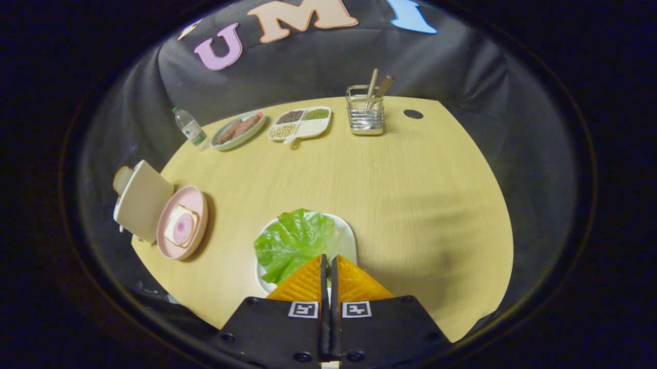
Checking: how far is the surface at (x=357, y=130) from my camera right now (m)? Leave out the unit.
0.357
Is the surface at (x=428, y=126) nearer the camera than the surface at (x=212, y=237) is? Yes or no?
no
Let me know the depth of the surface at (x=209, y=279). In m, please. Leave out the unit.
0.200
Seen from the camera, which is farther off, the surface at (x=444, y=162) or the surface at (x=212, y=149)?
surface at (x=212, y=149)
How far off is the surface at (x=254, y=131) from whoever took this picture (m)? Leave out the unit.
0.433
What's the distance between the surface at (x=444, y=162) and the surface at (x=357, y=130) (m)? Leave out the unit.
0.208
